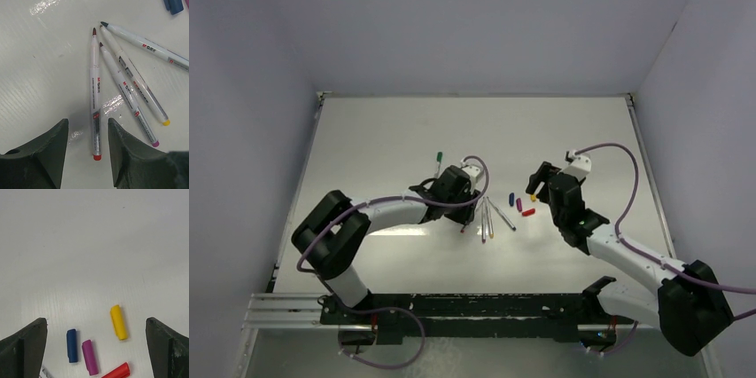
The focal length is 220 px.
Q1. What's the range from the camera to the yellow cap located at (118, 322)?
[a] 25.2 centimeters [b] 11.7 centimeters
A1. a

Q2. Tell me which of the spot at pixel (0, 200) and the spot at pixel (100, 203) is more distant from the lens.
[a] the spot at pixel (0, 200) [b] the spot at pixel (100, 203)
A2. a

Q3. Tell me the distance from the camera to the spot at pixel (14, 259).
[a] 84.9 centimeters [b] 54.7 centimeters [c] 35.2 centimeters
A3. c

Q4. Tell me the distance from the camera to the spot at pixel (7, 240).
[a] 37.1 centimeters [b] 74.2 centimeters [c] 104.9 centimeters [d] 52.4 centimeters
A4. a

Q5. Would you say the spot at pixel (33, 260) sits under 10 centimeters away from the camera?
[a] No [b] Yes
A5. a

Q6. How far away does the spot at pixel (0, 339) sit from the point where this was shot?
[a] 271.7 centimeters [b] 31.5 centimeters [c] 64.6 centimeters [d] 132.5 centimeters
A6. b

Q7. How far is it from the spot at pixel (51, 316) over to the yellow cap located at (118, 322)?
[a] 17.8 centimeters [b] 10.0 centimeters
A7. b

